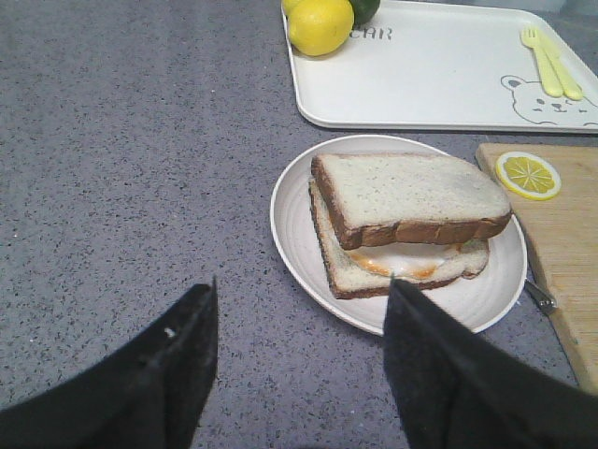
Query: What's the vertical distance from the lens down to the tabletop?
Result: roughly 29.1cm
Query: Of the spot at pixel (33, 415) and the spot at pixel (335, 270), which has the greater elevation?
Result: the spot at pixel (33, 415)
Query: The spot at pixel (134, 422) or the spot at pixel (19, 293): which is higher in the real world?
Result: the spot at pixel (134, 422)
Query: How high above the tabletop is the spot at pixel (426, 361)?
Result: roughly 20.6cm
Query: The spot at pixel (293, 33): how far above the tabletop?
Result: roughly 3.0cm
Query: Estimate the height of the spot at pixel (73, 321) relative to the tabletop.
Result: roughly 0.0cm
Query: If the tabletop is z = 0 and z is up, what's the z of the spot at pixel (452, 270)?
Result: roughly 1.7cm
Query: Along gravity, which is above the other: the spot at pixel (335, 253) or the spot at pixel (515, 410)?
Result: the spot at pixel (515, 410)
